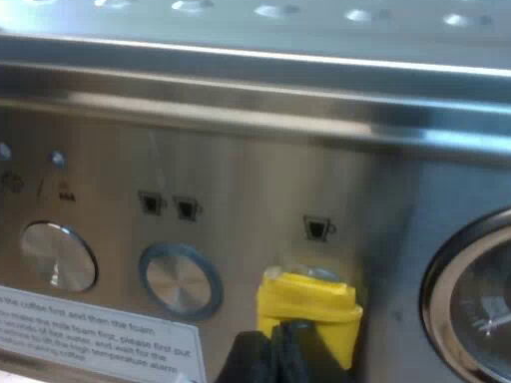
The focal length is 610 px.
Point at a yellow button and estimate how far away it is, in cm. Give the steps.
Position in the image: (307, 299)
Opposite edges: (257, 291), (358, 331)
Apparent span = sqrt((358 - 257)**2 + (331 - 291)**2) = 109 px
Actual span ~ 2.3 cm
Distance = focal length * actual span / apparent span = 610 * 2.3 / 109 = 12.9 cm
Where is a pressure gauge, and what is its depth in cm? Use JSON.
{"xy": [509, 314], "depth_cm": 12.0}
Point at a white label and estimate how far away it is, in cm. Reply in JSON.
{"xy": [80, 334], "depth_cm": 16.6}
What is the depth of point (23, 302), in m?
0.166
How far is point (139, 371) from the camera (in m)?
0.166
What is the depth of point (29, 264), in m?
0.156
